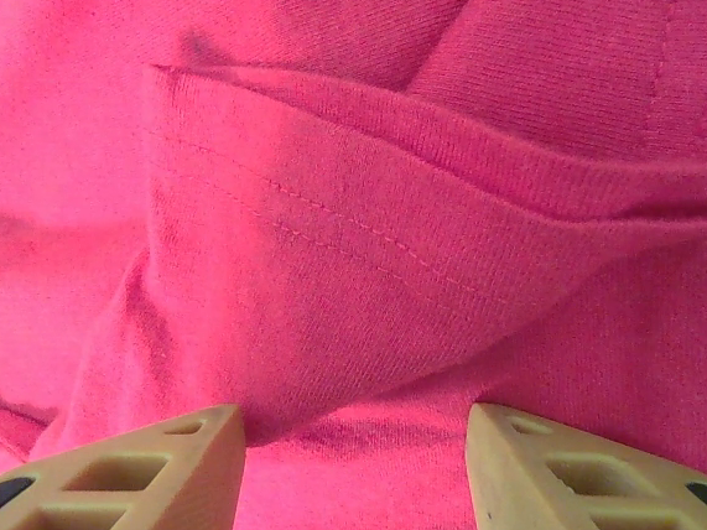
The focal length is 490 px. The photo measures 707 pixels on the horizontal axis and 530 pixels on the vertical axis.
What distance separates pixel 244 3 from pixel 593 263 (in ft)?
0.247

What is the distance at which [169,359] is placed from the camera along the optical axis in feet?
0.357

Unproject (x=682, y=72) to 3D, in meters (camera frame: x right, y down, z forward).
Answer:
(0.045, -0.026, 0.065)

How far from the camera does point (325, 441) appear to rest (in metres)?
0.103

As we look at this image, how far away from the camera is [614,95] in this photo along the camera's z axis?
0.227 ft

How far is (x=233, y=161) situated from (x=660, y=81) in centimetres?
6.9

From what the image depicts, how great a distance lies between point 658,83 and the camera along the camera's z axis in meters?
0.067

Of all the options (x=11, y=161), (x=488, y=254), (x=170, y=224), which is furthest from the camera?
(x=11, y=161)

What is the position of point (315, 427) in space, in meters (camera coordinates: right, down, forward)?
(-0.008, 0.034, 0.103)

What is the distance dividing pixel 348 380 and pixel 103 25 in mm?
91

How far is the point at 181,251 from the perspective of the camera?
0.101 metres

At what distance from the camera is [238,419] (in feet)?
0.295

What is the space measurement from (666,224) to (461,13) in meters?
0.044

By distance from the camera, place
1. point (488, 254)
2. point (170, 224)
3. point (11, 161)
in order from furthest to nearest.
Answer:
point (11, 161), point (170, 224), point (488, 254)

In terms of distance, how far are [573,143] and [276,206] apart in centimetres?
5.0

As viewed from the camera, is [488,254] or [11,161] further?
[11,161]

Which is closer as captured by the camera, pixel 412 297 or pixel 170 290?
pixel 412 297

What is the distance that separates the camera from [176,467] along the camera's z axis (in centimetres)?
6.9

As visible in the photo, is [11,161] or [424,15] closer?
[424,15]

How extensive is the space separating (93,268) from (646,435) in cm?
12.2

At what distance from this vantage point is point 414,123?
0.077 meters

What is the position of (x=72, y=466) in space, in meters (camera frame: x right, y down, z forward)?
(-0.040, 0.028, 0.069)

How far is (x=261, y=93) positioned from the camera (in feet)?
0.280
